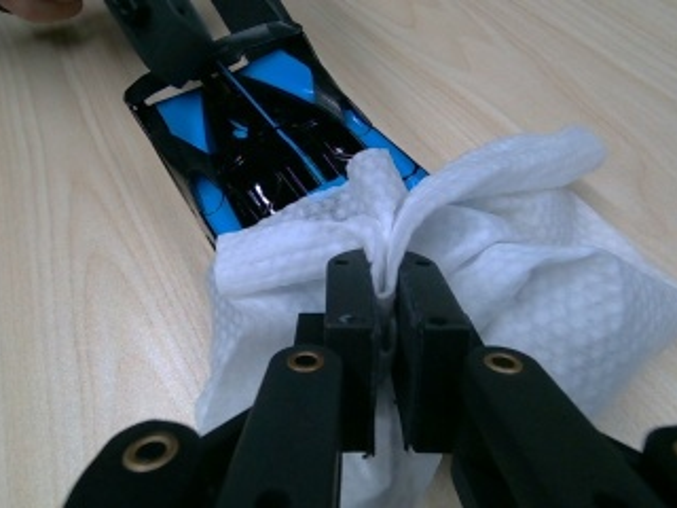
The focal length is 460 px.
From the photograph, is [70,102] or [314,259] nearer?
[314,259]

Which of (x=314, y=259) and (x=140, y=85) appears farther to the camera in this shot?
(x=140, y=85)

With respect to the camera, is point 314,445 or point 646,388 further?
point 646,388

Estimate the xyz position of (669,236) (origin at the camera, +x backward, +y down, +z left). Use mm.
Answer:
(-146, -6, -105)

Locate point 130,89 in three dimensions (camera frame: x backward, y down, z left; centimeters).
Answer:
(-15.4, -5.6, 7.1)

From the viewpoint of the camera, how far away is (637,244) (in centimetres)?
14.4

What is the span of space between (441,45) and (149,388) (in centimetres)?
18.7

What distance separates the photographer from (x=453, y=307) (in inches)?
2.93

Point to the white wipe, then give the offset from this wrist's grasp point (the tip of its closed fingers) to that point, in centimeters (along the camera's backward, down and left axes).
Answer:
(508,240), offset (0.7, -1.0, -3.2)

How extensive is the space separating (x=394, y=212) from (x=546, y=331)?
40mm

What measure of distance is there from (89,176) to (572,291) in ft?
0.566

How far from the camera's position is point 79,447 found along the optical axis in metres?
0.121

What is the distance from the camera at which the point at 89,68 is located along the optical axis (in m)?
0.222

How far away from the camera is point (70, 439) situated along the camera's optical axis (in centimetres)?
12.2

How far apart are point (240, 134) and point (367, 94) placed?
71 mm

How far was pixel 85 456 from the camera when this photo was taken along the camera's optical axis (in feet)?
0.392

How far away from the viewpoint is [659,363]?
12.2cm

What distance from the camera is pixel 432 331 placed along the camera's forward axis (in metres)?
0.069
